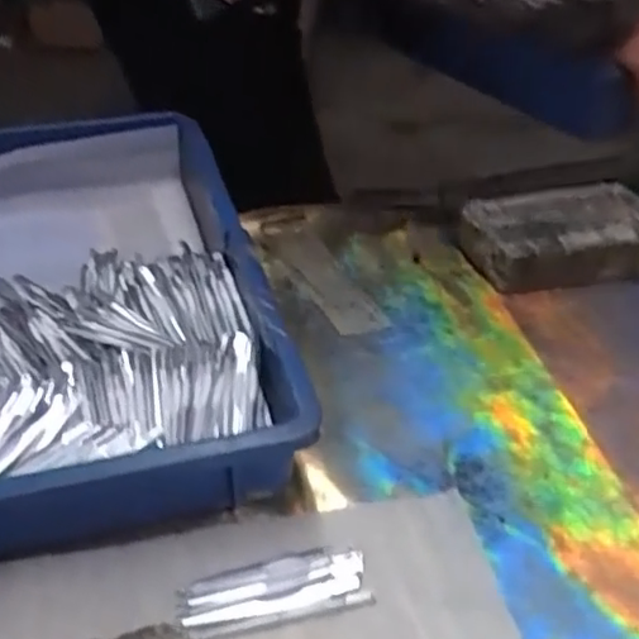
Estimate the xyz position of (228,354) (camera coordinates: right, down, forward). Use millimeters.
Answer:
(-62, 24, 503)

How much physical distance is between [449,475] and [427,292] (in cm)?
19.2

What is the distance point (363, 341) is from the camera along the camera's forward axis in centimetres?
61.0

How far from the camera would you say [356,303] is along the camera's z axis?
0.64 m

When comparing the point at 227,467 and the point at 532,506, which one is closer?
the point at 227,467

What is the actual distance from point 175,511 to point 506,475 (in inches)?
8.66

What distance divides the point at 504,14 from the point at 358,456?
1.250ft

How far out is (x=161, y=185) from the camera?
744 mm

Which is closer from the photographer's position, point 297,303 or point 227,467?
point 227,467

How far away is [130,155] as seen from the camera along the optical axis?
2.400 feet

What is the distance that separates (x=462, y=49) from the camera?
0.80m

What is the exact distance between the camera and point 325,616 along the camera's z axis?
0.41m

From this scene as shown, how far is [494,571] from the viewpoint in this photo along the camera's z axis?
1.459 ft

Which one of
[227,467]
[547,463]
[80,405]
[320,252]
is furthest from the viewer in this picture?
[320,252]

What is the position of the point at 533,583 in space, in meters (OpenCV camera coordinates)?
(0.124, 0.155, 0.441)

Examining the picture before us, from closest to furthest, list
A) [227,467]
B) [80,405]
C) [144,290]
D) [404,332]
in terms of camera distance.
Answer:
1. [227,467]
2. [80,405]
3. [144,290]
4. [404,332]

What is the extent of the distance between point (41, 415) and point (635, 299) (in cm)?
48.4

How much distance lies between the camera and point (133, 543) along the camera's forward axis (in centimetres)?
44.2

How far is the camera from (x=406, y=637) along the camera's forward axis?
0.41 m

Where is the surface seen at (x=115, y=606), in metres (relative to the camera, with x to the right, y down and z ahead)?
(-0.117, 0.165, 0.413)

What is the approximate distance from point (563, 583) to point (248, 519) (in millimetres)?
190

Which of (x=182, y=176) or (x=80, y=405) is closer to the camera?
(x=80, y=405)

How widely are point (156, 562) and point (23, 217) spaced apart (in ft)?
1.32
